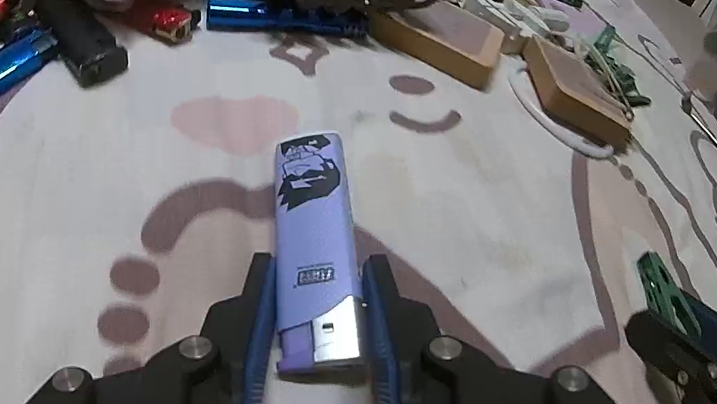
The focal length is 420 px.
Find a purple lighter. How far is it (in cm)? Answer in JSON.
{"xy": [319, 293], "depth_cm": 10.3}
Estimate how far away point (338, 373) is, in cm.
9.9
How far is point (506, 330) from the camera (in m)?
0.117
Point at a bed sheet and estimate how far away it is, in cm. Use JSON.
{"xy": [78, 225], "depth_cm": 10.7}
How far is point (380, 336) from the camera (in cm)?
8.4
